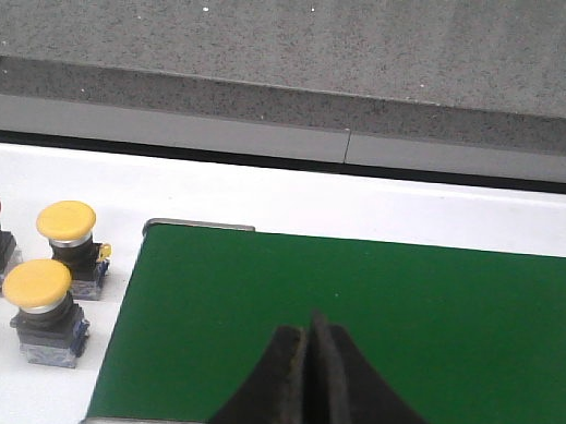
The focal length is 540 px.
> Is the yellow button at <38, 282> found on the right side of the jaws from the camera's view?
Nope.
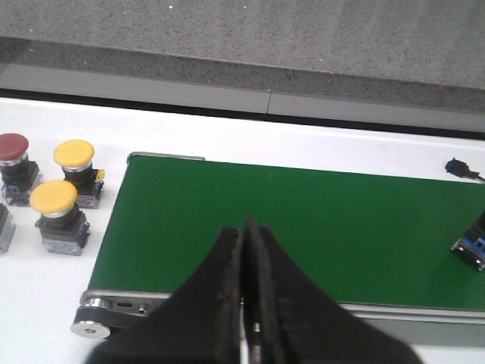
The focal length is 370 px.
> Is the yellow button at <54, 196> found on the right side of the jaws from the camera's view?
Nope.
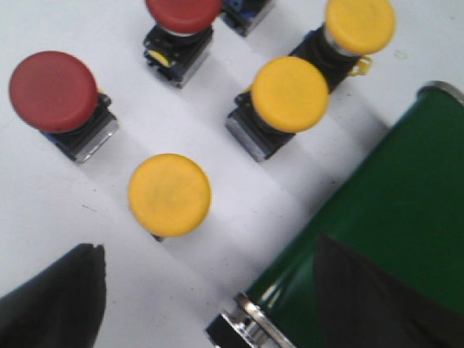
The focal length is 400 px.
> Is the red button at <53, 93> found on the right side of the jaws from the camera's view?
Nope.
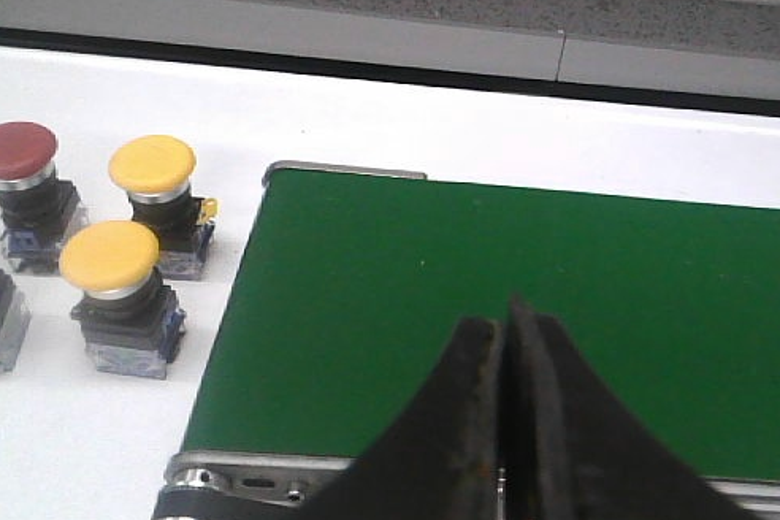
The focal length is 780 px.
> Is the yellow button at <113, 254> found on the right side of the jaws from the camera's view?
Nope.
